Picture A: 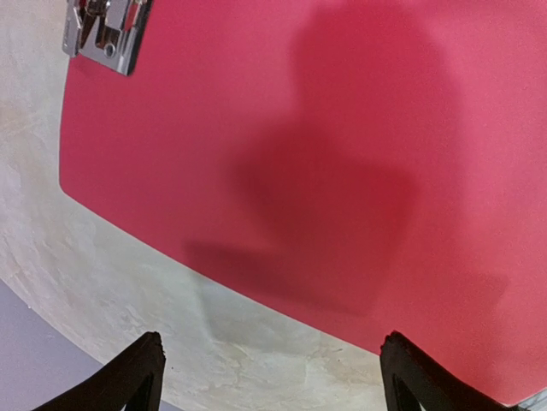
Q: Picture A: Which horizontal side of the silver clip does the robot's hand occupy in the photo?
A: right
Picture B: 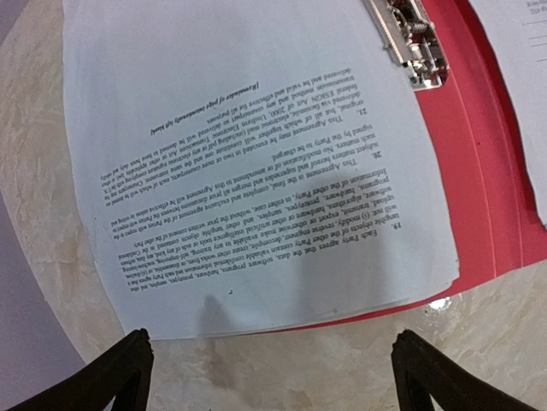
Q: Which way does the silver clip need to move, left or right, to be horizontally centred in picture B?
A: left
